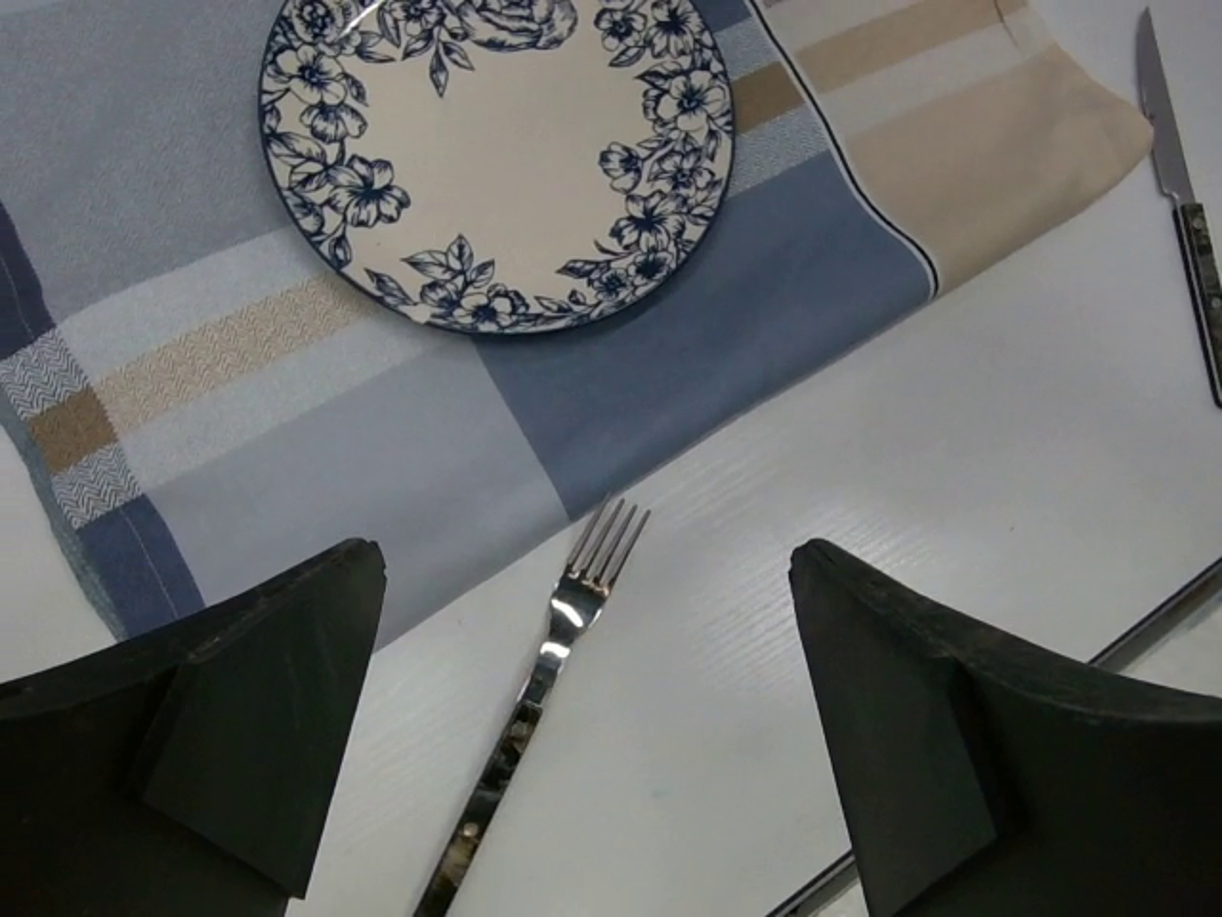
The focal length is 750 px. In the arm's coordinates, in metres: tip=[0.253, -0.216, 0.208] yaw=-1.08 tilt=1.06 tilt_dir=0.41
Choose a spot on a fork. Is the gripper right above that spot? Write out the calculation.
Fork: at (596, 562)
Where the gripper would land: (546, 575)
Error right in the image ~ 0.023 m
Error up in the image ~ 0.006 m
Image right, in the arm's axes = (cos(yaw), sin(yaw)) = (cos(-1.08), sin(-1.08)) = (0.471, -0.882)
Image up, in the arm's axes = (-sin(yaw), cos(yaw)) = (0.882, 0.471)
Move = error right * image right + error up * image up = 0.023 * (0.471, -0.882) + 0.006 * (0.882, 0.471) = (0.016, -0.017) m
New position = tip + move = (0.253, -0.216) + (0.016, -0.017) = (0.269, -0.233) m
Length of the move = sqrt(0.016**2 + (-0.017)**2) = 0.023 m
Lined up (within 0.02 m)? 0.023 >= 0.02, so no
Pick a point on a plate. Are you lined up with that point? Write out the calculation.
Plate: at (506, 167)
Where the gripper would land: (546, 575)
Error right in the image ~ -0.022 m
Error up in the image ~ 0.191 m
Image right, in the arm's axes = (cos(yaw), sin(yaw)) = (cos(-1.08), sin(-1.08)) = (0.471, -0.882)
Image up, in the arm's axes = (-sin(yaw), cos(yaw)) = (0.882, 0.471)
Move = error right * image right + error up * image up = -0.022 * (0.471, -0.882) + 0.191 * (0.882, 0.471) = (0.158, 0.109) m
New position = tip + move = (0.253, -0.216) + (0.158, 0.109) = (0.411, -0.107) m
Length of the move = sqrt(0.158**2 + 0.109**2) = 0.192 m
Lined up (within 0.02 m)? 0.192 >= 0.02, so no
